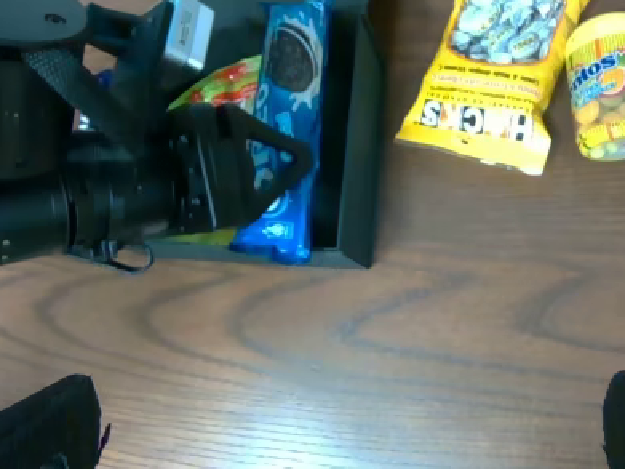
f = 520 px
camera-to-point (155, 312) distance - 47.4 centimeters
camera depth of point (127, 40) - 28.7 centimeters
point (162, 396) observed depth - 45.5 centimeters
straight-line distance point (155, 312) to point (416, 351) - 23.4 centimeters
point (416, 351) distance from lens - 39.1 centimeters
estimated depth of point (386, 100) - 44.2 centimeters
